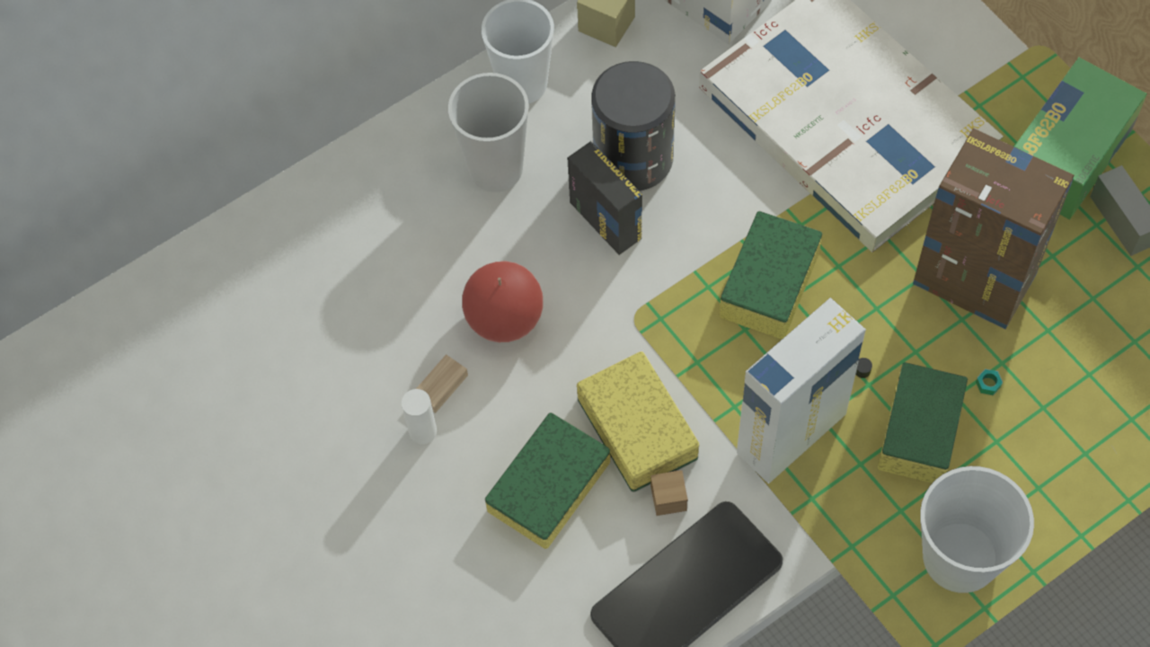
what is distance of the spot at (826, 128) to the camera ~1.81 m
What's the camera depth reading for the sponge at (770, 274)? ~1.73 m
What depth would a depth sensor at the camera report for the cup at (488, 118)? ~1.80 m
Looking at this photo, would you say the spot at (864, 51) is nearer to the camera than the spot at (1019, 613)? Yes or no? yes
Could you tell me how far apart the sponge at (770, 274) and the box at (1083, 127) really are? ~0.31 m
Can you tell how far the box at (1083, 127) is from the camera? ~1.76 m
Depth to the spot at (642, 77), please. ~1.74 m
Tell me if the spot at (817, 222) is nearer to the camera than 3.9 m. Yes or no? yes
